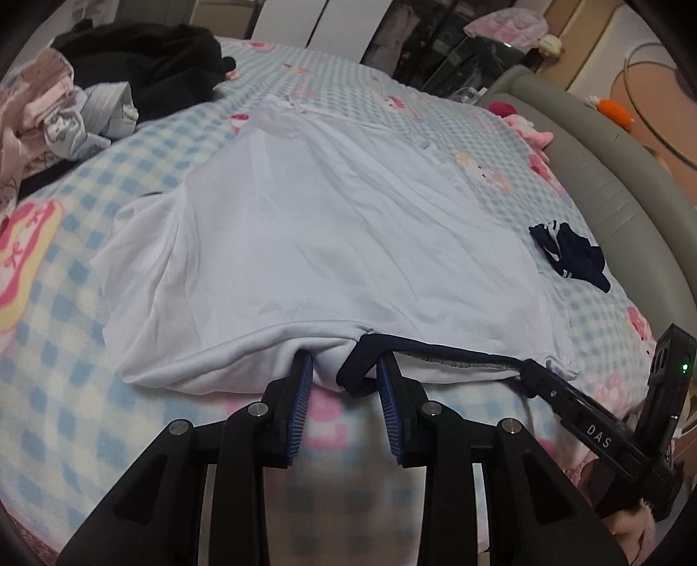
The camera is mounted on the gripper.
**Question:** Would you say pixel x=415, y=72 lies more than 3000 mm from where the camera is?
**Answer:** no

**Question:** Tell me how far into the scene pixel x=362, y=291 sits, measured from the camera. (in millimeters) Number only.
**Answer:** 172

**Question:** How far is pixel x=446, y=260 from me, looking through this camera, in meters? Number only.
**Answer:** 0.227

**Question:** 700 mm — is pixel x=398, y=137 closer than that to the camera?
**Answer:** yes

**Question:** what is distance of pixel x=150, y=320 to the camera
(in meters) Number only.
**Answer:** 0.097

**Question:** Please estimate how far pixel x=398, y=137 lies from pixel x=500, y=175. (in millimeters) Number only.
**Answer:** 324

